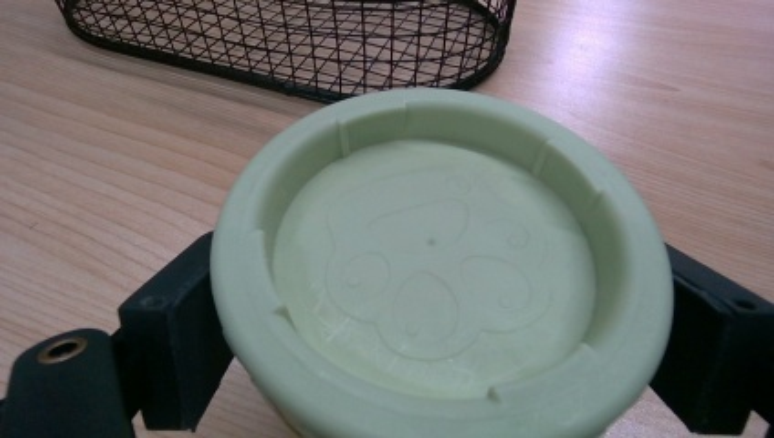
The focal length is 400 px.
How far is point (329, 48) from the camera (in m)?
0.247
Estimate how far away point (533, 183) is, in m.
0.085
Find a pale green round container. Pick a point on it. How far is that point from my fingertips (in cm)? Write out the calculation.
Where the fingertips would meet: at (417, 241), depth ≈ 11.2 cm
Pale green round container: at (442, 278), depth ≈ 7.1 cm
Forward = object depth - fingertip depth = 7.1 - 11.2 = -4.1 cm
Right of the fingertips ≈ 0.1 cm
Down from the fingertips ≈ 0.4 cm
Distance = sqrt(forward^2 + right^2 + down^2) = sqrt((-4.1)^2 + 0.1^2 + 0.4^2) = 4.1 cm
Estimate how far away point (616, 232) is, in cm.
7.0
